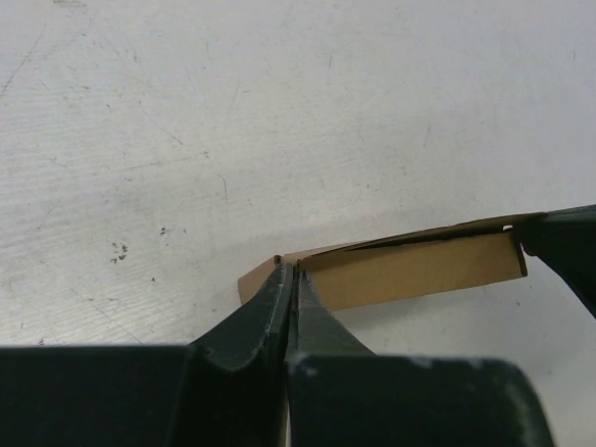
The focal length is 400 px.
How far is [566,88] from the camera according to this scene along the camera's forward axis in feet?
1.379

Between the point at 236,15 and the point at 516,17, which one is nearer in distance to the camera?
the point at 236,15

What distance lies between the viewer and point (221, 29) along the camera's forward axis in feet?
0.964

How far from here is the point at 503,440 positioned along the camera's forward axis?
29 mm

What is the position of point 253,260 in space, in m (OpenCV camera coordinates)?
(-0.027, 0.023, 0.244)

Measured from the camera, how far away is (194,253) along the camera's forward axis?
0.234m

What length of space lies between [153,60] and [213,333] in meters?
0.236

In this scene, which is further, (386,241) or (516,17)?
(516,17)

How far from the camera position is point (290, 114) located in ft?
0.947

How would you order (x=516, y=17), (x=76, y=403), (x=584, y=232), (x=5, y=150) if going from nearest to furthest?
(x=76, y=403), (x=584, y=232), (x=5, y=150), (x=516, y=17)

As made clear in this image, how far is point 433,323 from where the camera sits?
270mm

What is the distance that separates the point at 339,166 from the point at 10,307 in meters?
0.210

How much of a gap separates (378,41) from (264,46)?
10.6cm

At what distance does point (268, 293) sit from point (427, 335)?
7.43 inches

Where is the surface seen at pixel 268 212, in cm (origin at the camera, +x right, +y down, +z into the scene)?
(-1.8, -0.7, 25.8)

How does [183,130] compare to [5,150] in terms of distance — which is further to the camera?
[183,130]

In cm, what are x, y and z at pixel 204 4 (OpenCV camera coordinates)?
(-6.8, -16.0, 29.6)

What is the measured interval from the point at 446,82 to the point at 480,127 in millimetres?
50

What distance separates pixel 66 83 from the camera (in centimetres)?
24.3

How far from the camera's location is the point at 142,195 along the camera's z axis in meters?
0.235

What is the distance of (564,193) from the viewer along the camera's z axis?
362 mm

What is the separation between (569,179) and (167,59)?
0.365 metres

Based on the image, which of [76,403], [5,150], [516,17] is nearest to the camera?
[76,403]
